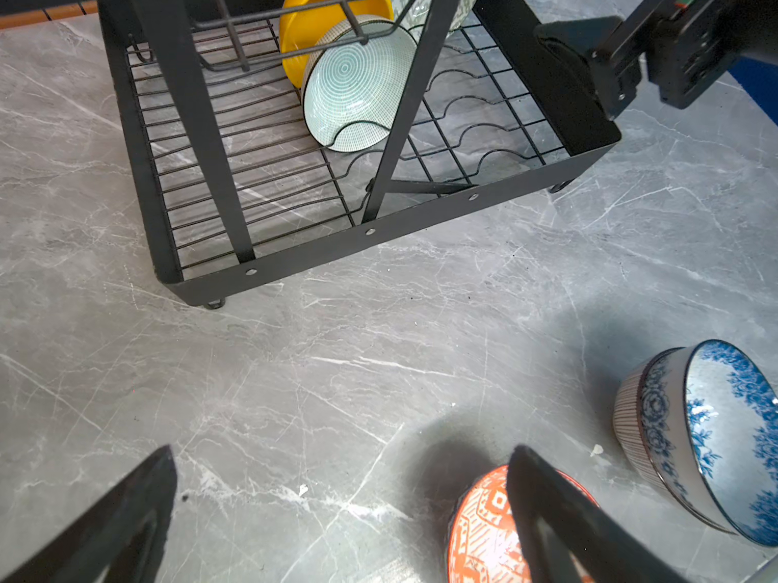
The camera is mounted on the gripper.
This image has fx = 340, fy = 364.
### From the camera's perspective on the wrist, up or down to point at the orange bowl @ column 481, row 527?
[A] up [B] down
B

### Along the tool's pointing axis, how far past the tip is the orange bowl @ column 481, row 527?
[A] 52 millimetres [B] 19 millimetres [C] 87 millimetres [D] 31 millimetres
C

### Before grasping the orange bowl @ column 481, row 527, should you move the gripper right?
[A] No [B] Yes
B

